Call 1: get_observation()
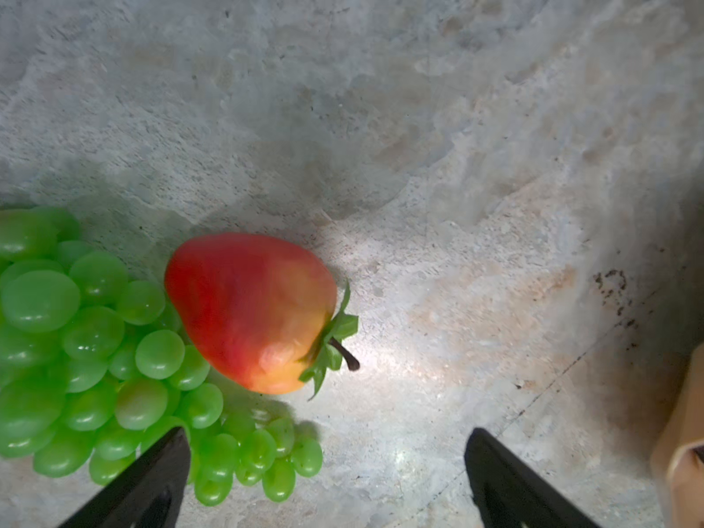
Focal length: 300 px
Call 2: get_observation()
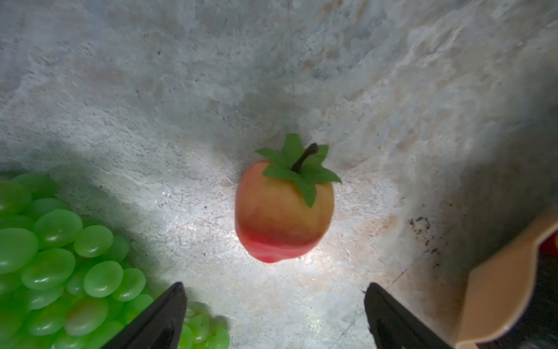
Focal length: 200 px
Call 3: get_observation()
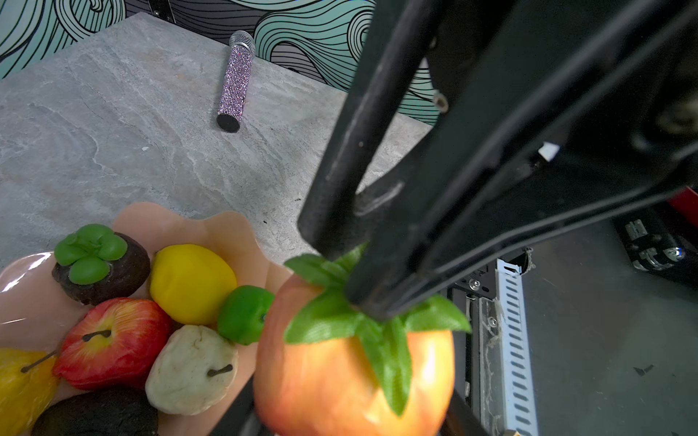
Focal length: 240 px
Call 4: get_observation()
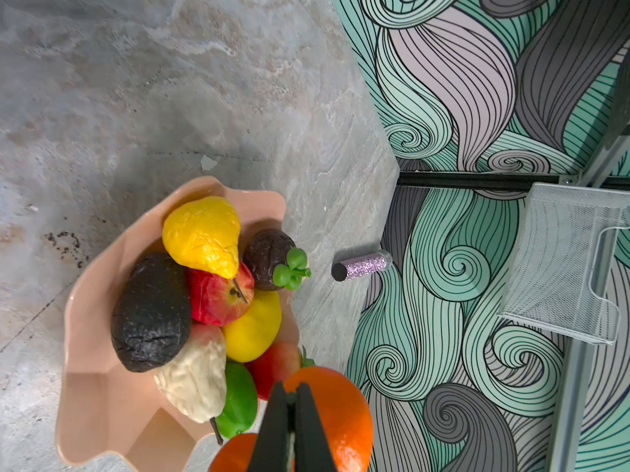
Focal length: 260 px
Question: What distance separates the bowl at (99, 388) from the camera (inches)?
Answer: Around 6.9 inches.

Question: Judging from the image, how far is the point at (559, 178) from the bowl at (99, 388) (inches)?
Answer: Around 34.6 inches.

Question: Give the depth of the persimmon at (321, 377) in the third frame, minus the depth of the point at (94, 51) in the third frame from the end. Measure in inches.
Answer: -2.4 inches.

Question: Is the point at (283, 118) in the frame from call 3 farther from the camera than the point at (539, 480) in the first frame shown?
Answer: Yes.

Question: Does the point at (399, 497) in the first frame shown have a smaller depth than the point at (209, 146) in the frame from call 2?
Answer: No.

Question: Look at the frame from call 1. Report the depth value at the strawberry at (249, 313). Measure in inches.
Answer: Around 3.9 inches.

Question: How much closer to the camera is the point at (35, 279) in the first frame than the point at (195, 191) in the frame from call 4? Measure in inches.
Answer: 4.1 inches.

